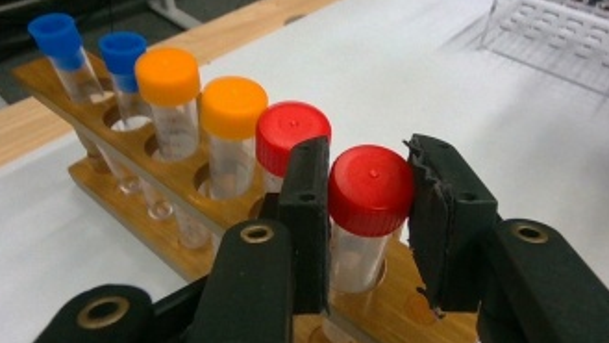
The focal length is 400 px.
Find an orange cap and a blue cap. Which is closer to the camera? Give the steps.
Orange cap: at (165, 67), depth ≈ 13.6 cm
Blue cap: at (123, 45), depth ≈ 15.6 cm
Compare the depths: 13.6 < 15.6
Closer to the camera: orange cap
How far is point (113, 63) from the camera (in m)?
0.15
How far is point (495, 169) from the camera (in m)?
0.29
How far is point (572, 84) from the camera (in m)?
0.37
